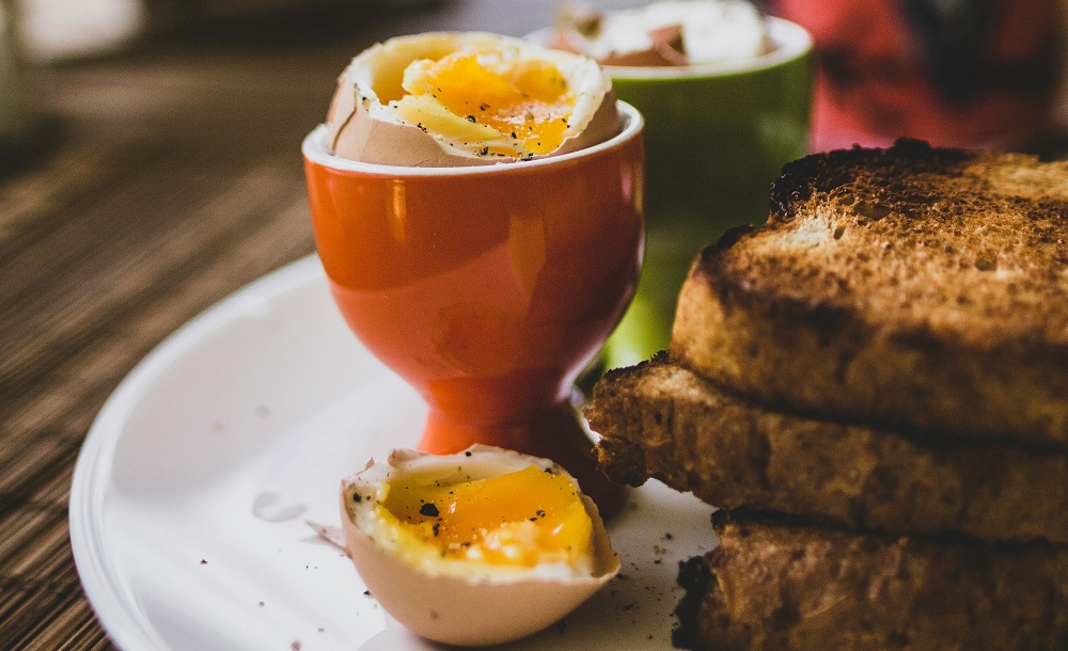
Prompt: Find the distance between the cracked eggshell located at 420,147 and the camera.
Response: 208mm

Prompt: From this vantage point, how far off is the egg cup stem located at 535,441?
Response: 234mm

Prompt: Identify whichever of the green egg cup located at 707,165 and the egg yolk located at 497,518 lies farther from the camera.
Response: the green egg cup

